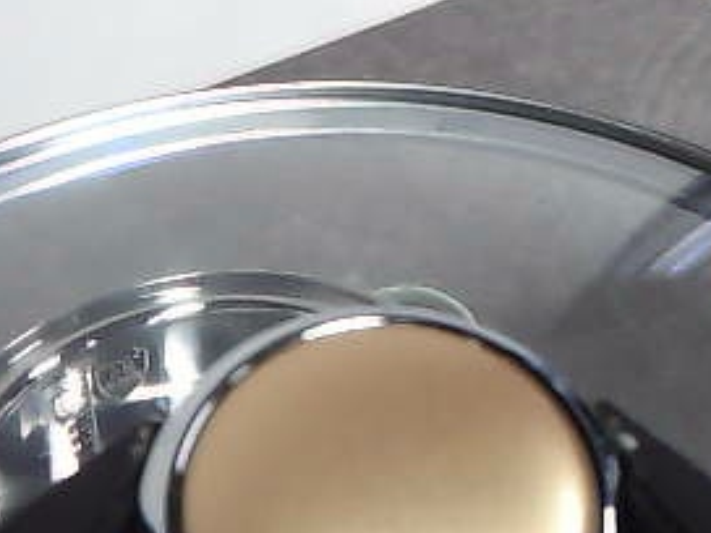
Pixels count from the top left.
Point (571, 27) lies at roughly 44.2 inches from the camera.
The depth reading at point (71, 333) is 7.2 inches.
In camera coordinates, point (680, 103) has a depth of 39.4 inches.
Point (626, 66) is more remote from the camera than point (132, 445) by 36.9 inches.
